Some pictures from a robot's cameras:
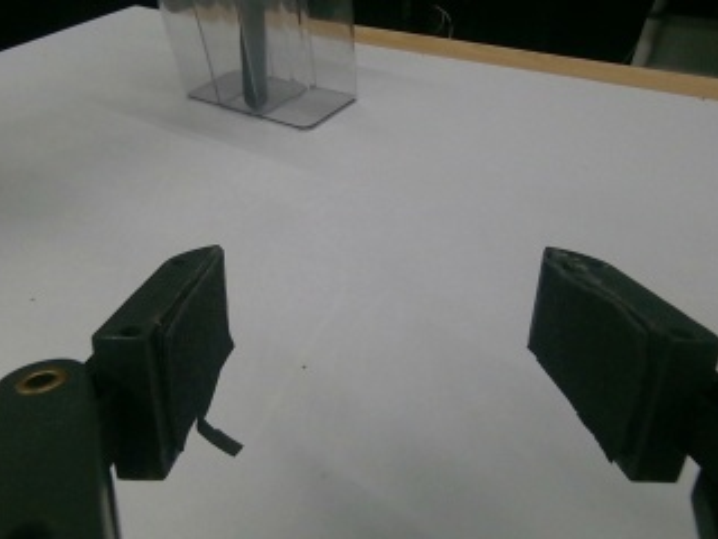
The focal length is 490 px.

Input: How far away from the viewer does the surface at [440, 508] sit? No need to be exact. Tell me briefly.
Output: Approximately 0.14 m.
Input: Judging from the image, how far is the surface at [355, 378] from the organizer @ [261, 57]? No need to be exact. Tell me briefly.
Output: roughly 0.22 m
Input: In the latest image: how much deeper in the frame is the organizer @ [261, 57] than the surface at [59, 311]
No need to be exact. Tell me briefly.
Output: Something like 0.09 m.
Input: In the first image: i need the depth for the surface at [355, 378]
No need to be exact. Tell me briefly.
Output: Close to 0.17 m.
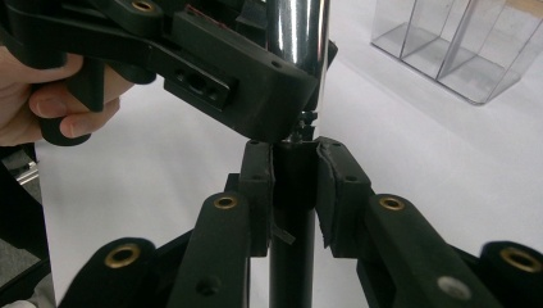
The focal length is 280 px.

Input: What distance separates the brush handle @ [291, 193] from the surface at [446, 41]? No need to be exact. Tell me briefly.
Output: About 0.21 m.
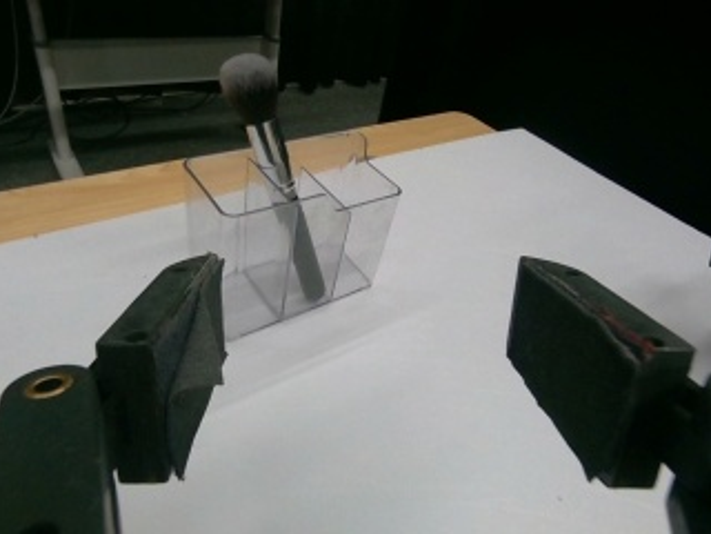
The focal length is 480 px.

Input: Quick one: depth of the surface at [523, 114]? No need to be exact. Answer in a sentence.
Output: The surface at [523, 114] sits about 1.11 m away.
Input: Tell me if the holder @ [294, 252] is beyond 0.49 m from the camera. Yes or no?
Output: No
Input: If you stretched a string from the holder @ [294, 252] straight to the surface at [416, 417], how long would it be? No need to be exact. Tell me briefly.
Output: Estimated: 0.12 m.
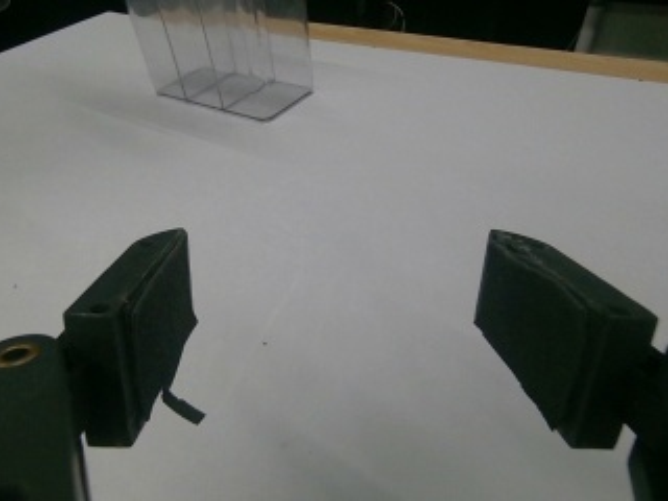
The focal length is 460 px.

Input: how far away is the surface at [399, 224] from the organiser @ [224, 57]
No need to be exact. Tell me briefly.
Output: Around 0.17 m, point to point.
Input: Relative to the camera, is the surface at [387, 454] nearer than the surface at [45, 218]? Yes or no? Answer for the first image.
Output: Yes
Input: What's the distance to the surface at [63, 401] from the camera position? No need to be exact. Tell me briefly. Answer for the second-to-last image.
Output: 0.06 m, roughly.
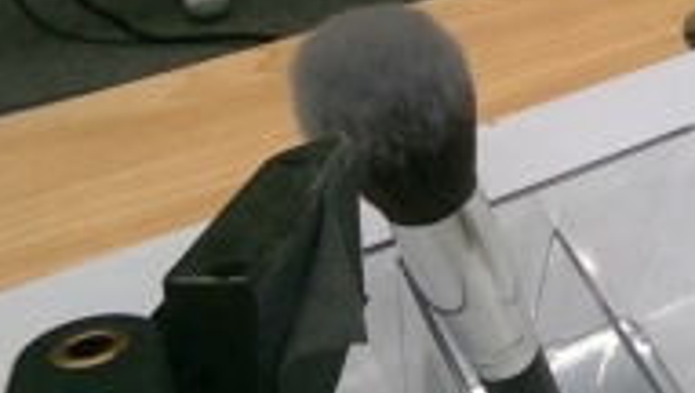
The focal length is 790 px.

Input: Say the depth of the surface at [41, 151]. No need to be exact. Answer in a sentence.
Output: It's 0.35 m away.
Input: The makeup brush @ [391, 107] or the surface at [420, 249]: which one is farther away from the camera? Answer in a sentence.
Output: The surface at [420, 249] is deeper.
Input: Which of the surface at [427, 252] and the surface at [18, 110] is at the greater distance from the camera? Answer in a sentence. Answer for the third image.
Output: The more distant is the surface at [18, 110].
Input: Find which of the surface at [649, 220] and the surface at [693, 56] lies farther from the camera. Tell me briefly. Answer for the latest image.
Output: Farther: the surface at [693, 56]
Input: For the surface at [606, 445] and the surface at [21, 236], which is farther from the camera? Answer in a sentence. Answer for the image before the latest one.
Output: The surface at [21, 236] is the farther one.
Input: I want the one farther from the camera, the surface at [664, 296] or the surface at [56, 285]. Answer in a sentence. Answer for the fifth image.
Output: The surface at [56, 285] is deeper.
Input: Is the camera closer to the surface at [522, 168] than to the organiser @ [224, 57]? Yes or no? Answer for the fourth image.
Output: Yes
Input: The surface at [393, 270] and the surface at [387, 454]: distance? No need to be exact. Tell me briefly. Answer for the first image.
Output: Close to 0.08 m.
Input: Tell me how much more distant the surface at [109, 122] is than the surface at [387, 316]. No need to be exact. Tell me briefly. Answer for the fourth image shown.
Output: About 0.15 m.
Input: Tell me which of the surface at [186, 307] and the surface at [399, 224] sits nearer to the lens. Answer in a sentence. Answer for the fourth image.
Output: The surface at [186, 307] is closer.
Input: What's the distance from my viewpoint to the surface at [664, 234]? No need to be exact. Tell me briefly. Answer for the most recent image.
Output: Maybe 0.20 m.
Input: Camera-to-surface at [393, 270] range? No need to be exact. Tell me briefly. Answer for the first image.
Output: About 0.21 m.
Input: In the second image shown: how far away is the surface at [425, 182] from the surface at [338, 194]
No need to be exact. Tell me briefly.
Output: Straight line: 0.16 m.
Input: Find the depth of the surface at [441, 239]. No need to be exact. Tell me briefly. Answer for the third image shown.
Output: Estimated at 0.44 m.
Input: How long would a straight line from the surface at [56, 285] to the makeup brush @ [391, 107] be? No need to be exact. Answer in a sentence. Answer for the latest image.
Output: They're about 0.20 m apart.
